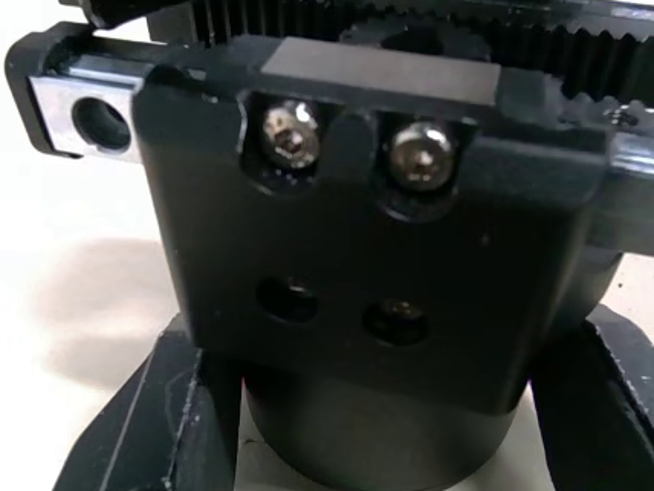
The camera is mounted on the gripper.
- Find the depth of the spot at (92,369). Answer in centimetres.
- I'd estimate 10.6 centimetres.
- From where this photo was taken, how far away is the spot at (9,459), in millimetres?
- Around 93 millimetres.
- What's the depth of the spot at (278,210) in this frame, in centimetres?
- 5.3 centimetres or so.
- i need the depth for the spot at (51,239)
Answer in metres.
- It's 0.132 metres away.
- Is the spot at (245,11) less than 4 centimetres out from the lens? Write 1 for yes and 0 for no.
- 0
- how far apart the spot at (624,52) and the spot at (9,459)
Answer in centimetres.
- About 10.3 centimetres apart.
